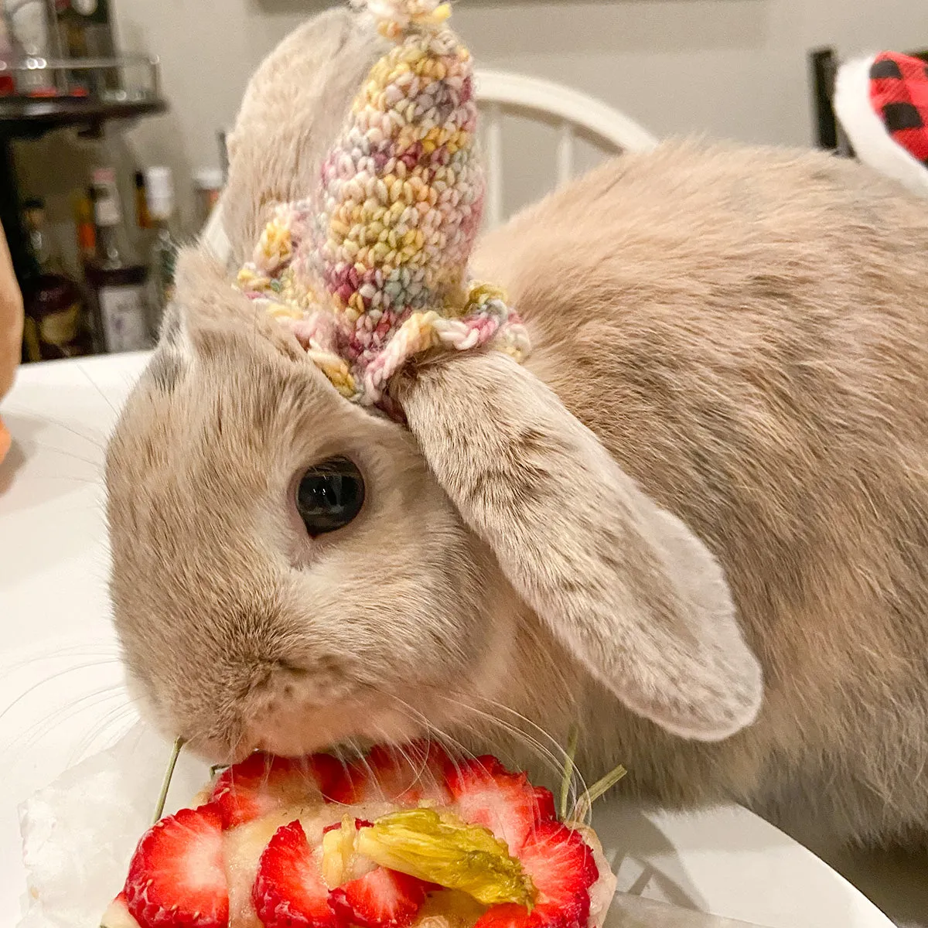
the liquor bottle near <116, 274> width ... 6.9 cm
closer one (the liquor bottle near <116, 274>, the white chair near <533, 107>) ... the white chair
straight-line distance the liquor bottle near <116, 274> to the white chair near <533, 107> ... 54.1 cm
